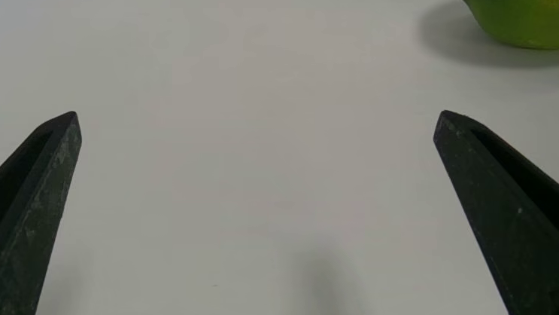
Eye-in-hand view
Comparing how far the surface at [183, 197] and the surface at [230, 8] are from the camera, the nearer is the surface at [183, 197].
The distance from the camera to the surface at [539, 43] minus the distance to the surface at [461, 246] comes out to 48 mm.
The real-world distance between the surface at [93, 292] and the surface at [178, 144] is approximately 87 mm.
